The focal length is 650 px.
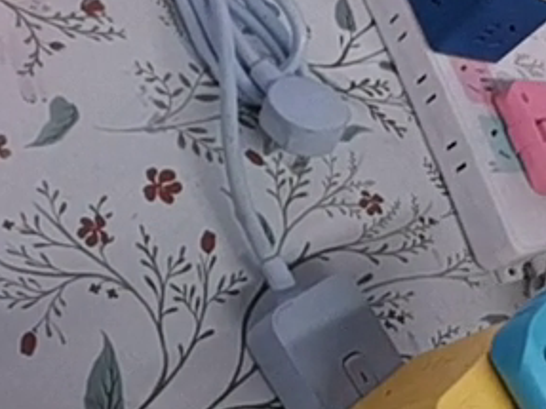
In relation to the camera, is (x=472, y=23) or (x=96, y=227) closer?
(x=96, y=227)

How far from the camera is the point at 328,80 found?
1.087ft

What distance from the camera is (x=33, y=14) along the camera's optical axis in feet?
0.863

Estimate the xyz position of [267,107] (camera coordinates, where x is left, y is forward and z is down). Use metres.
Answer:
(0.002, 0.263, -0.040)

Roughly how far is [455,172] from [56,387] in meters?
0.225

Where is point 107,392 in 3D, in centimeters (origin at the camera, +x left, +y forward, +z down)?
(5.7, 21.2, 6.4)

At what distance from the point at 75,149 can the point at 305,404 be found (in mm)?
131

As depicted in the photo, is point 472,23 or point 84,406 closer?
point 84,406

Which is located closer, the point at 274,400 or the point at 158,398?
the point at 158,398

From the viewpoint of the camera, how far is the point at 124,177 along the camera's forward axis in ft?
0.826

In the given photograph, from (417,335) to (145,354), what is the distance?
0.128m

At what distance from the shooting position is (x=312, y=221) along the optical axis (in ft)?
0.940

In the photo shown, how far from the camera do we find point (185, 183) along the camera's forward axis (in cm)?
26.4

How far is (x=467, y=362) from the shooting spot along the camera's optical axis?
0.605ft

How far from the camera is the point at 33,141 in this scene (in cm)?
23.9

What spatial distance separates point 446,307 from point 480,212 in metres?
0.053

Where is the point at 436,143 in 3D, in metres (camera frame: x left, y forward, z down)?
(-0.088, 0.340, -0.033)

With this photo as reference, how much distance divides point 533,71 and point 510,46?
0.116 meters

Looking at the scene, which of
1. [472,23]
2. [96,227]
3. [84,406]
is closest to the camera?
[84,406]

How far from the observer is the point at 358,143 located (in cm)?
32.2

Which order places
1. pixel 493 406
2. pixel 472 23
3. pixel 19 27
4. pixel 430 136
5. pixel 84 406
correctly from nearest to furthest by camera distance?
pixel 493 406, pixel 84 406, pixel 19 27, pixel 472 23, pixel 430 136

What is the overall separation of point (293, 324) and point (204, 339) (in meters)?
0.036

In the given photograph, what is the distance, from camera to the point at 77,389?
0.208 metres
